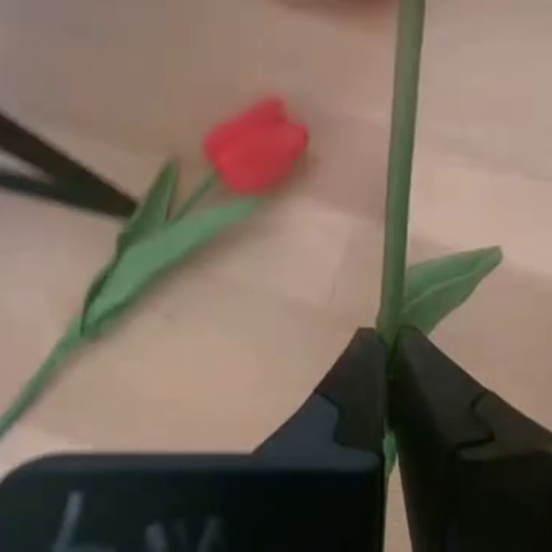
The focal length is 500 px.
Q1. For a two-finger grasp, how wide is the red tulip?
1. 92 millimetres
2. 43 millimetres
A1. 2.

